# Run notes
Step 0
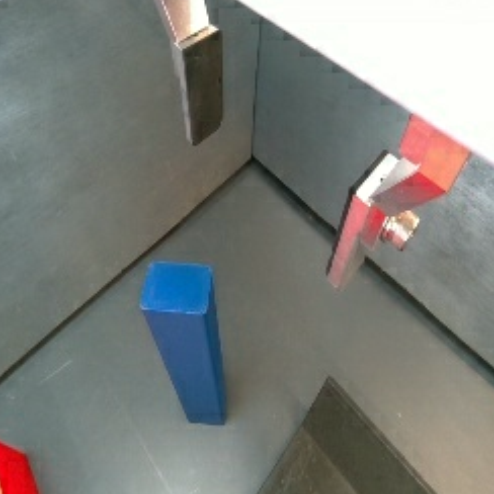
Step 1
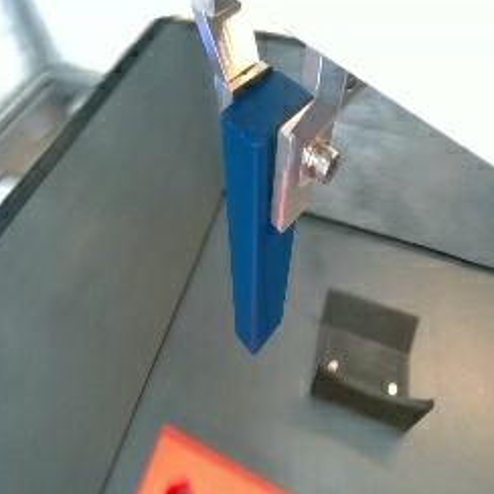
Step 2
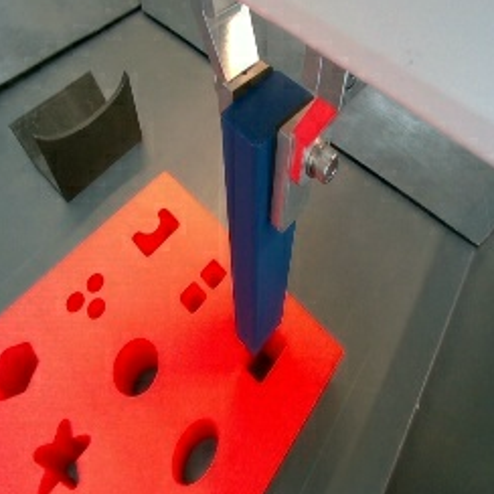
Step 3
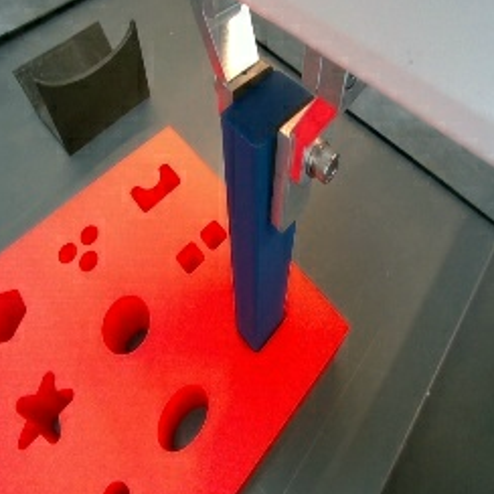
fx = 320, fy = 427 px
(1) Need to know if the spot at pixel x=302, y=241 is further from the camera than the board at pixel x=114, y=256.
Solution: yes
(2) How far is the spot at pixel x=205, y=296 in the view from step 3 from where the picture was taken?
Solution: 0.245 metres
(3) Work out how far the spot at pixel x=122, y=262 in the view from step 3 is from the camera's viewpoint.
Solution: 0.257 metres
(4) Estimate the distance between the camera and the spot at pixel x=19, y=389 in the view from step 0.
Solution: 0.280 metres
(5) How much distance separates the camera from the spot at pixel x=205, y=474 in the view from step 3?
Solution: 0.195 metres
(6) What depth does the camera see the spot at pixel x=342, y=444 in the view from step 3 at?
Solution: 0.248 metres
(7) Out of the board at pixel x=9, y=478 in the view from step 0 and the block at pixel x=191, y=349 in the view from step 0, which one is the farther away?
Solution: the board
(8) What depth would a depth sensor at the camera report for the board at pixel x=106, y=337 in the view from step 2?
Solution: 0.258 metres
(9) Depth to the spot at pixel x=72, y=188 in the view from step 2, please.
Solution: 0.385 metres
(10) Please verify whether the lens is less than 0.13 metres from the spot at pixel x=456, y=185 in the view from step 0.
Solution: no
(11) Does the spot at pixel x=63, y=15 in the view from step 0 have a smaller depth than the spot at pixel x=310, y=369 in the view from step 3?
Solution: no
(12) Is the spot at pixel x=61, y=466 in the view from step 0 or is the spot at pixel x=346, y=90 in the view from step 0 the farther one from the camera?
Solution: the spot at pixel x=346, y=90 in the view from step 0
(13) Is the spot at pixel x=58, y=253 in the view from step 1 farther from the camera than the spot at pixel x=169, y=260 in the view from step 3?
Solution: yes
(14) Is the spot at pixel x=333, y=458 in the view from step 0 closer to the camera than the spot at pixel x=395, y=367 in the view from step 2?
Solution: yes
